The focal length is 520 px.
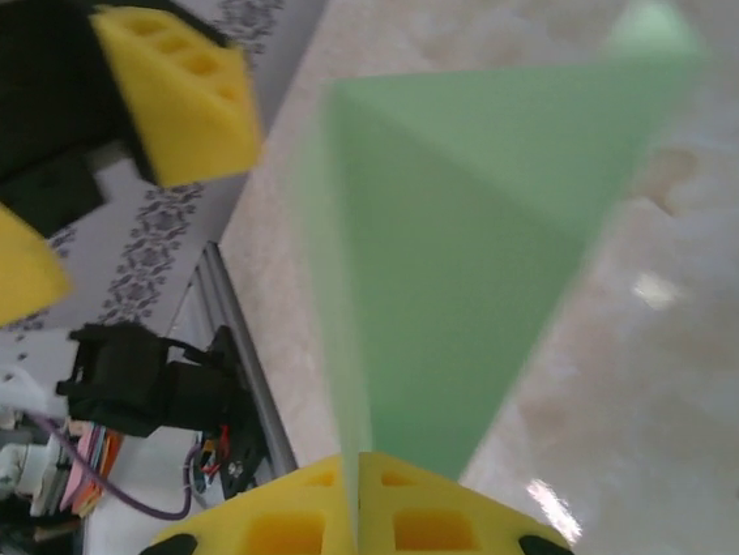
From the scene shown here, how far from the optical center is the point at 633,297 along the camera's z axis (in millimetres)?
202

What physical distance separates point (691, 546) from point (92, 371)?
0.404m

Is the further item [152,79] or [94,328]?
[94,328]

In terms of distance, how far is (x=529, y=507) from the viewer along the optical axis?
0.213 metres

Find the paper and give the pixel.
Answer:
(462,240)

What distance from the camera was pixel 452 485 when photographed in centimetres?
7.6

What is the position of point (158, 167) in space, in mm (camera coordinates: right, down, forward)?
(-62, -32, 149)

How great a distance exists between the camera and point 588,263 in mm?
223

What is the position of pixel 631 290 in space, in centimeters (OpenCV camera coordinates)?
(10.3, 0.5, 20.4)

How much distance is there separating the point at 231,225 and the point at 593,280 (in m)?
0.493

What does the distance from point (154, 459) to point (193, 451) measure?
0.500ft

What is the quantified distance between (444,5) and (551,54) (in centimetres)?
13.1

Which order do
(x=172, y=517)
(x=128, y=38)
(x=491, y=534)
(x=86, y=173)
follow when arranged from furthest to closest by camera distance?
(x=172, y=517), (x=86, y=173), (x=128, y=38), (x=491, y=534)

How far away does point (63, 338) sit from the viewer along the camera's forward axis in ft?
1.350

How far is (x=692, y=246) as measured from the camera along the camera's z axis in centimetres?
19.0

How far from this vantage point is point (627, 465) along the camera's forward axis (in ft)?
0.613

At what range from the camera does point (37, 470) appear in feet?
3.590

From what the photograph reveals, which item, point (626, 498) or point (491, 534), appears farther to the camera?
point (626, 498)
